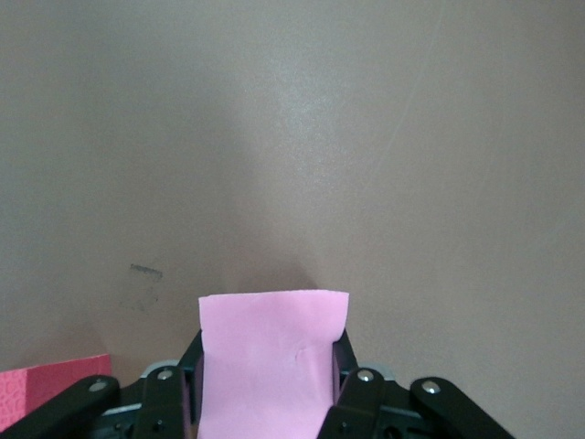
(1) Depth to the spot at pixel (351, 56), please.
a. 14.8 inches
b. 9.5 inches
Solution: b
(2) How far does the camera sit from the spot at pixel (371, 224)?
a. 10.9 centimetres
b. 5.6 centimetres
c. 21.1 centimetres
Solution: c
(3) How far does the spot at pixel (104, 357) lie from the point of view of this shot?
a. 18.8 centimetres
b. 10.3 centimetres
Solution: a
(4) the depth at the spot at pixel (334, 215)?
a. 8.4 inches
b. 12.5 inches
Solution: a
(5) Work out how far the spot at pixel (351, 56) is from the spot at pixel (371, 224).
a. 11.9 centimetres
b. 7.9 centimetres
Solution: a
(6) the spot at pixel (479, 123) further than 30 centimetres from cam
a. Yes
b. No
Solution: b
